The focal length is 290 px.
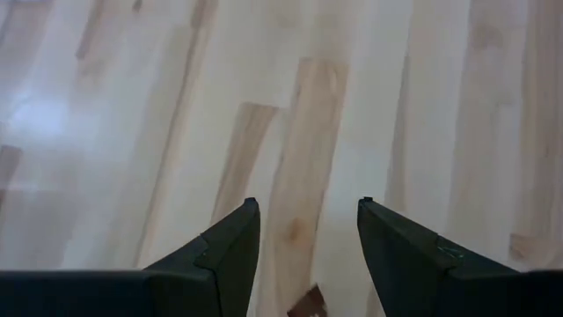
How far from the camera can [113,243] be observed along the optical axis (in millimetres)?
240

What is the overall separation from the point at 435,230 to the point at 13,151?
1.240ft

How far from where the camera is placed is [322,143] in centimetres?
23.4

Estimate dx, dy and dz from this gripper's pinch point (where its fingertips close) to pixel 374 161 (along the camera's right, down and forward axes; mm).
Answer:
(62, -19, 117)

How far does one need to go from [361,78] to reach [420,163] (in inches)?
3.32

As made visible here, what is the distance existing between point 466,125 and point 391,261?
0.192m

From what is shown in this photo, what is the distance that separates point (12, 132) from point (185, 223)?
0.197m

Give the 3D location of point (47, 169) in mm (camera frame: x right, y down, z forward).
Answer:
(-217, 8, 259)

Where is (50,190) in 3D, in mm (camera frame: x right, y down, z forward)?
(-211, 27, 255)

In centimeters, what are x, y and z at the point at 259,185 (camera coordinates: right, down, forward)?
(-2.0, 2.0, 23.4)

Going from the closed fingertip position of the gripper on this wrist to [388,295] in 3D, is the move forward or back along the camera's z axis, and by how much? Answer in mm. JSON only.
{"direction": "back", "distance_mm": 26}

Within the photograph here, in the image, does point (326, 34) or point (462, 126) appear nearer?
point (462, 126)

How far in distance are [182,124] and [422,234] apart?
22.2 cm

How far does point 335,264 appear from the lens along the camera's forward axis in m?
0.217

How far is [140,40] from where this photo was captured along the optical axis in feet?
0.891

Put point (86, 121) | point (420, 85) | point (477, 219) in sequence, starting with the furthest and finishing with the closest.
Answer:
point (86, 121), point (420, 85), point (477, 219)

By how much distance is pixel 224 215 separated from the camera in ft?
0.764

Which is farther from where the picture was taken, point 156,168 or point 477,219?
point 156,168

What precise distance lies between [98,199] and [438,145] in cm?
28.9

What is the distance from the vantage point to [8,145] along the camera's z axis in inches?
10.53

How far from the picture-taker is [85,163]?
0.838 ft

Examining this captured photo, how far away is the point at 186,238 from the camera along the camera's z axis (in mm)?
233

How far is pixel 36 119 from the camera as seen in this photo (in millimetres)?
269

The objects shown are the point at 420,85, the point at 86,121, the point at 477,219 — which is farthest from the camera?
the point at 86,121

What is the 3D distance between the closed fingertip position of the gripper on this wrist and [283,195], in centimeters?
12.1

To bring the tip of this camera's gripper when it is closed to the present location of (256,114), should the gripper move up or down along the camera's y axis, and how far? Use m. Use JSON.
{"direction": "up", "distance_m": 0.059}
